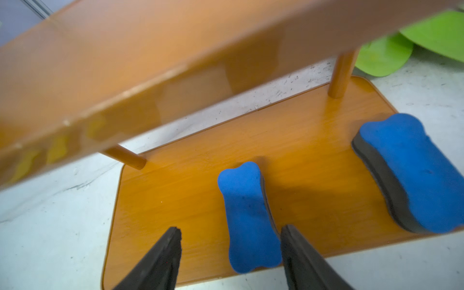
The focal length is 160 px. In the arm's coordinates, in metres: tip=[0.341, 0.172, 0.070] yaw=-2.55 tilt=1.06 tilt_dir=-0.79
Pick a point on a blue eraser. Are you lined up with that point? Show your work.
Blue eraser: at (247, 213)
Where the gripper would land if lowered straight down: (241, 237)
Gap right in the picture ≈ 0.006 m
Gap up in the picture ≈ 0.016 m
Picture right, in the arm's axes = (cos(yaw), sin(yaw)) = (cos(-2.55), sin(-2.55)) = (-0.830, -0.558)
Picture up, in the arm's axes = (-sin(yaw), cos(yaw)) = (0.558, -0.830)
Move = gap right * picture right + gap up * picture up = 0.006 * (-0.830, -0.558) + 0.016 * (0.558, -0.830) = (0.004, -0.017) m
Target = tip + move = (0.341, 0.172) + (0.004, -0.017) = (0.345, 0.155) m
Length of the move = sqrt(0.004^2 + (-0.017)^2) = 0.017 m
Lined up (within 0.02 m)? 0.017 < 0.02, so yes
